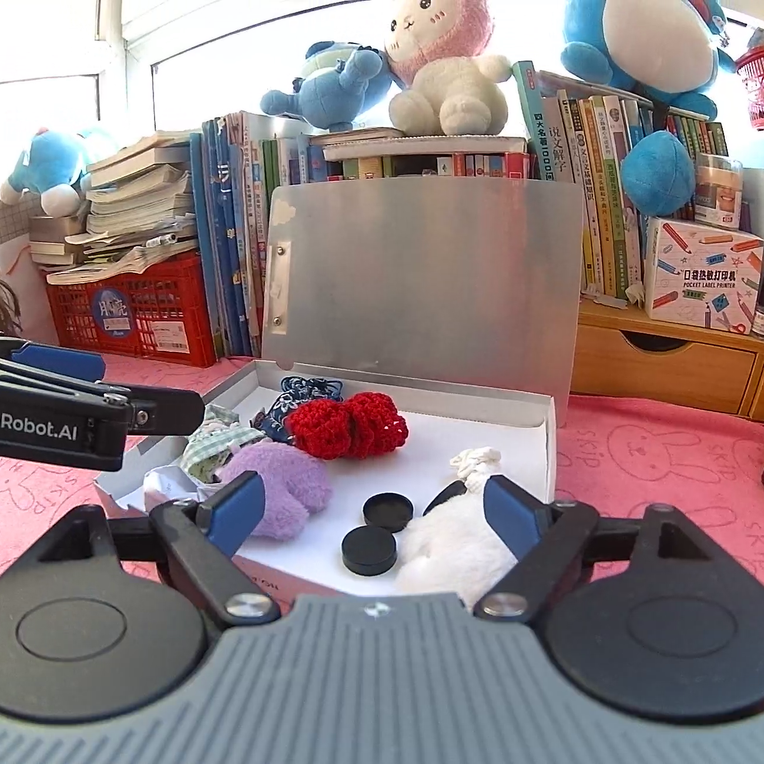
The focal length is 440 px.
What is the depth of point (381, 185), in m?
0.399
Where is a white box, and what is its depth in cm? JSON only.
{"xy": [449, 420], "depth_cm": 38.7}
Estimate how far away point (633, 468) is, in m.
0.312
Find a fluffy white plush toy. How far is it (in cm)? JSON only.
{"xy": [436, 40], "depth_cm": 38.2}
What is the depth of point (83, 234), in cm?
50.7
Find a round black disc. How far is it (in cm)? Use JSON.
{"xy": [368, 550], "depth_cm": 24.8}
